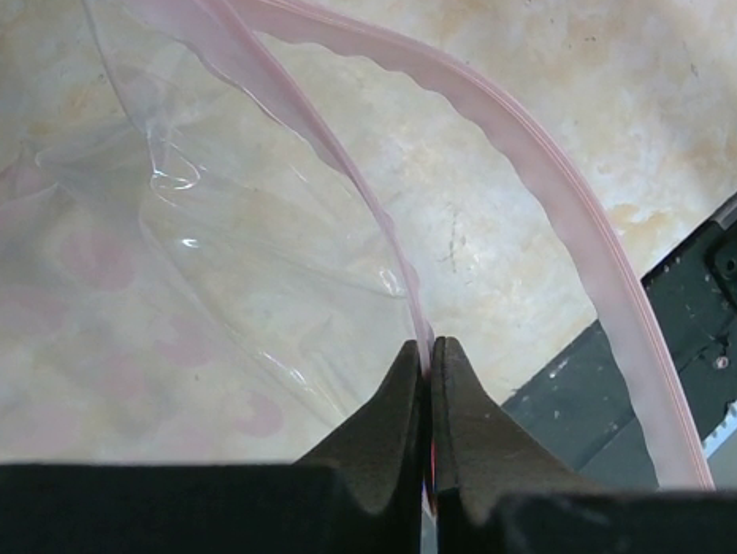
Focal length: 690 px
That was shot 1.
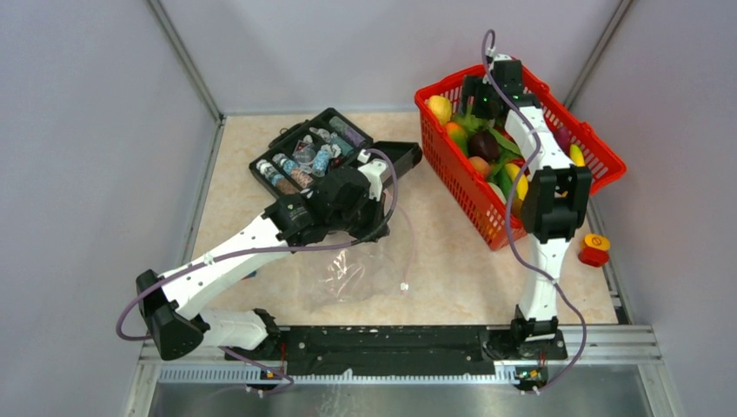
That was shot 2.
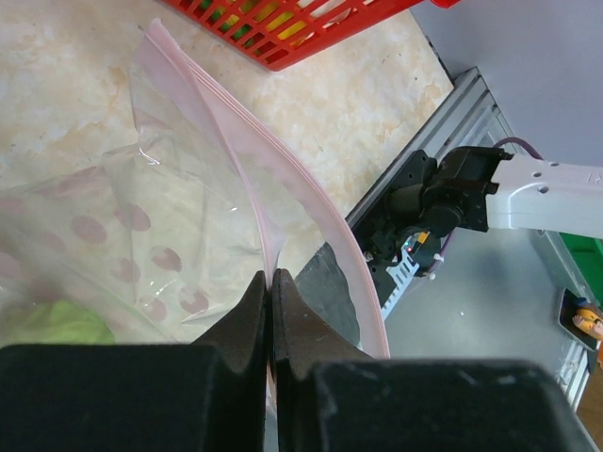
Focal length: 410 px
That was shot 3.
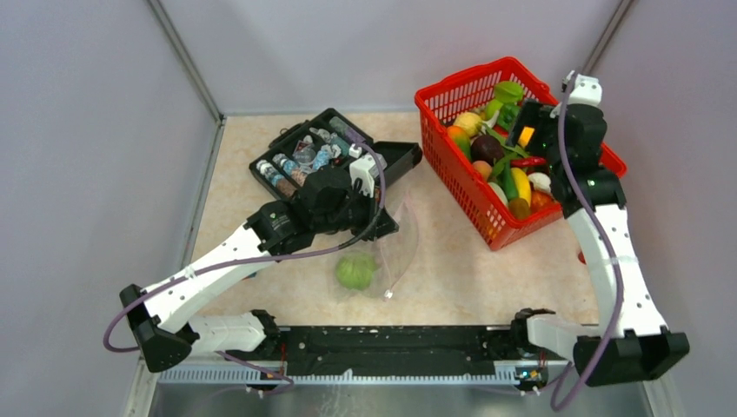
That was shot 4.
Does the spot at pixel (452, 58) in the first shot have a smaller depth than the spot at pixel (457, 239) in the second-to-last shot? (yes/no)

yes

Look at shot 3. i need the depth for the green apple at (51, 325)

31.9 centimetres

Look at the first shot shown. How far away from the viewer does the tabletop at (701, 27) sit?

40.9 centimetres

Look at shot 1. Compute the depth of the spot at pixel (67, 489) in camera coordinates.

3.4 centimetres

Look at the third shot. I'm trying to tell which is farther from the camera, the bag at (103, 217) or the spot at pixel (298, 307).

the bag at (103, 217)

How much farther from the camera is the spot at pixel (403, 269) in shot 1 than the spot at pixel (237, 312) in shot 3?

27.0 centimetres

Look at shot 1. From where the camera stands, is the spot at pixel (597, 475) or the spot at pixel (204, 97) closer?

the spot at pixel (204, 97)

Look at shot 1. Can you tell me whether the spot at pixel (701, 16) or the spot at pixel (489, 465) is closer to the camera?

the spot at pixel (489, 465)

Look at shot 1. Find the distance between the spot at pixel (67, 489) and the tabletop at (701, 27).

46.8 centimetres

